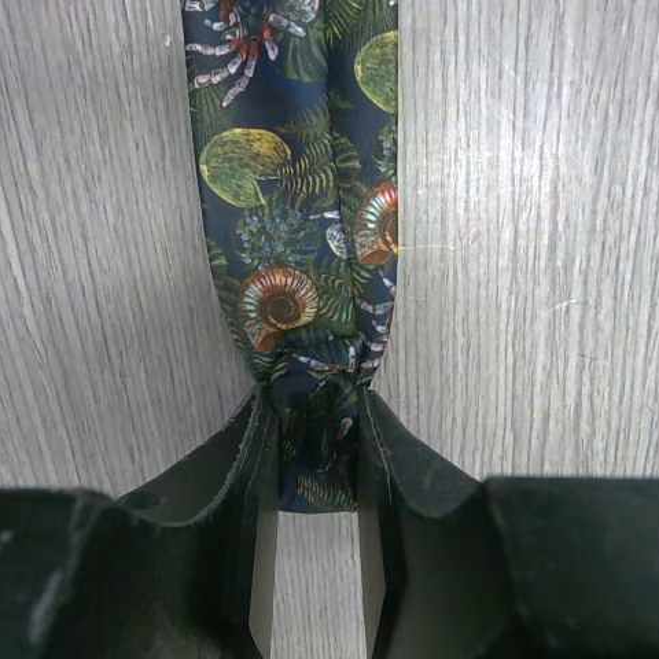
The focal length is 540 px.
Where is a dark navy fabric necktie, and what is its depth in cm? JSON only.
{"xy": [293, 78], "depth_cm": 11.9}
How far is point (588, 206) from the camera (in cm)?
13.6
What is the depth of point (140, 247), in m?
0.142
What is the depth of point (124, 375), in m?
0.153
